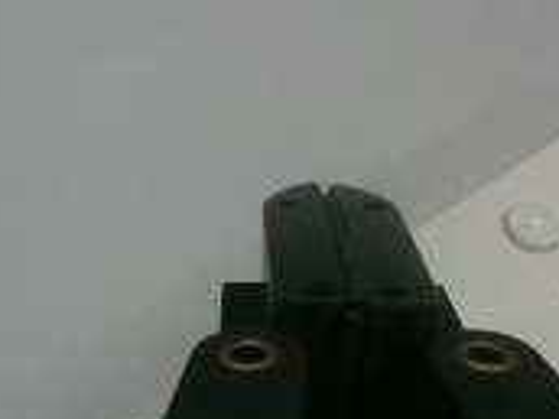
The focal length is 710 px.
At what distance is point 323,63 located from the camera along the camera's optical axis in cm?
26.1

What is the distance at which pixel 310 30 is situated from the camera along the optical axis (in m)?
0.27

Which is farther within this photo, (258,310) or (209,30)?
(209,30)

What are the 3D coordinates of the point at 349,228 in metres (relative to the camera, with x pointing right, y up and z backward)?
(0.010, -0.003, -0.100)

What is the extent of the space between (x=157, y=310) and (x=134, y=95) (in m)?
0.09

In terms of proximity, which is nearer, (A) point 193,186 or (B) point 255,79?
(A) point 193,186

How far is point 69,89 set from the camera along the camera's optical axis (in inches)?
9.67

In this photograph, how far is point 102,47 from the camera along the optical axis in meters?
0.26

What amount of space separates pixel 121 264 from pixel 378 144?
0.306ft

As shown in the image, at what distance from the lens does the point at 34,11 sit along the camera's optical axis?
271 millimetres

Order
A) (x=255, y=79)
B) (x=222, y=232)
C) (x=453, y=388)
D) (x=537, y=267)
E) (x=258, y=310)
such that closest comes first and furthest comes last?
(x=453, y=388) → (x=258, y=310) → (x=537, y=267) → (x=222, y=232) → (x=255, y=79)

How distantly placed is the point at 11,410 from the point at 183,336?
0.156 ft

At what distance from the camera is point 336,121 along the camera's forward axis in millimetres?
243

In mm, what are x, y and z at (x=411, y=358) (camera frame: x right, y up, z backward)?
(15, -17, -81)

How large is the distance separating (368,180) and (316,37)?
71mm

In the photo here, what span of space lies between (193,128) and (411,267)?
0.518 ft

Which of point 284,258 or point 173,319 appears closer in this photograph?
point 284,258

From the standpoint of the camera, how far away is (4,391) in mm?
176

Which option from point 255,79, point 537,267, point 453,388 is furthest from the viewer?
point 255,79

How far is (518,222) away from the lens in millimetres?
179

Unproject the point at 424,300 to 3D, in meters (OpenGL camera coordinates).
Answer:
(0.017, -0.011, -0.082)

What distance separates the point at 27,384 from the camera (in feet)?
0.58
